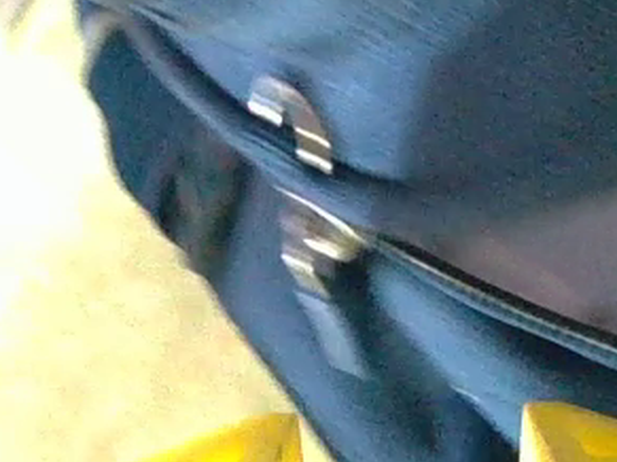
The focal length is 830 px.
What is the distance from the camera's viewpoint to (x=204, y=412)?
0.268m

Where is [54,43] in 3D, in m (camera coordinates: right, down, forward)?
(-0.120, -0.090, 0.398)

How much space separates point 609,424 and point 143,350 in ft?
0.744

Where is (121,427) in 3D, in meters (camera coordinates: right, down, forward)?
(-0.060, 0.063, 0.285)

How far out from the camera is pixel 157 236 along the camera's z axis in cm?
30.8

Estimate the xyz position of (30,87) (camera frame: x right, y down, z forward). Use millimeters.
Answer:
(-129, -67, 394)

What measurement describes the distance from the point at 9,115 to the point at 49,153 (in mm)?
45

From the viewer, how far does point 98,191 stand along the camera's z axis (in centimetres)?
33.7

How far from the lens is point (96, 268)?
321mm

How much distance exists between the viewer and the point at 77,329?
0.315m

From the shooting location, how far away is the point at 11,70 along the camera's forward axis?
409 millimetres

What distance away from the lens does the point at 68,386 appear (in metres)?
0.307

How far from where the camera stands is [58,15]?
406 mm

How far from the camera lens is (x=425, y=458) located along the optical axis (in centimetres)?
14.1

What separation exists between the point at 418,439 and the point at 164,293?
0.171 m
